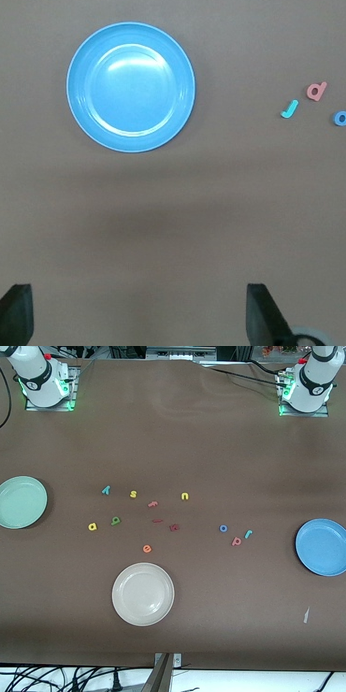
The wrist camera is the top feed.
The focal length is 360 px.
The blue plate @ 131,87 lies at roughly 0.575m from the camera.
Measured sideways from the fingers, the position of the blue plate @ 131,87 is 0.042m to the left.
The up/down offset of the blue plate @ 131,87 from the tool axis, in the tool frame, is 0.132m up.
